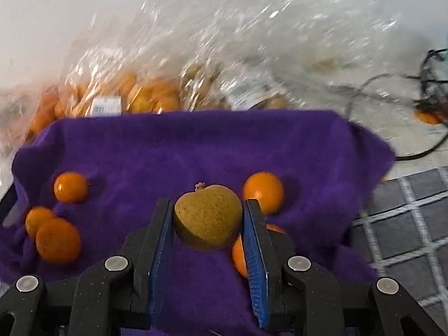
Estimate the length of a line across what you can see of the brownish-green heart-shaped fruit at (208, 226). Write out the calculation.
True size ≈ 2.6 cm
Endpoints: (206, 186), (210, 251)
Apparent size = √((210 - 206)² + (251 - 186)²) = 65 px
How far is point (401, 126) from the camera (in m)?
0.257
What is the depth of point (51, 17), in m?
0.399
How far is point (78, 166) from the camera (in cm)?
31.8
